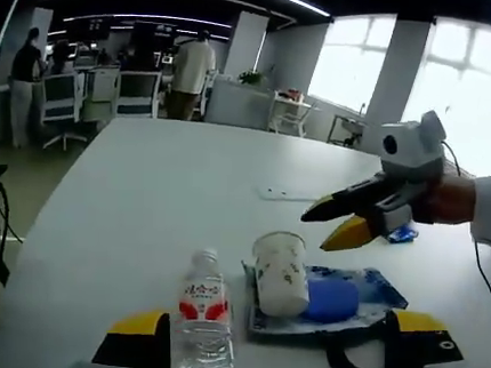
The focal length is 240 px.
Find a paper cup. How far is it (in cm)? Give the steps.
Pixel: (279, 252)
Edges: (277, 232), (284, 315)
Apparent span = sqrt((284 - 277)**2 + (315 - 232)**2) = 83 px
True span ~ 9.4 cm
Depth = focal length * true span / apparent span = 240 * 9.4 / 83 = 27.2 cm
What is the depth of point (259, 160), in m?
0.710
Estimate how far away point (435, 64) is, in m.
2.047
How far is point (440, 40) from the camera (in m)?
1.899
